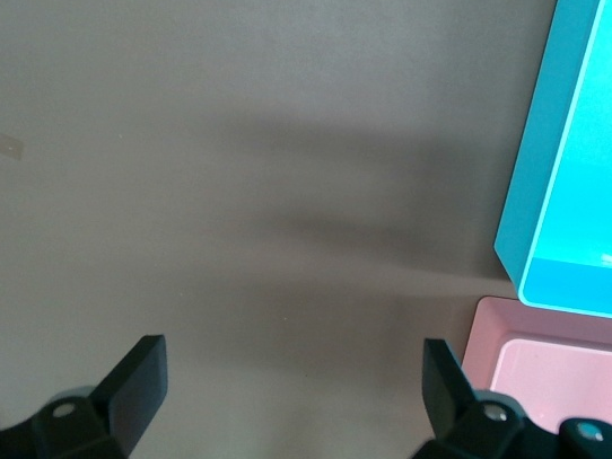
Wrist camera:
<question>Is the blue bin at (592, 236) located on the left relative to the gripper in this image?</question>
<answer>No</answer>
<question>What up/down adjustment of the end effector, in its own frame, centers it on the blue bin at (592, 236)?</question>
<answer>Down: 1.1 inches</answer>
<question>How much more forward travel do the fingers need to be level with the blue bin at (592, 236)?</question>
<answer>~12.4 inches</answer>
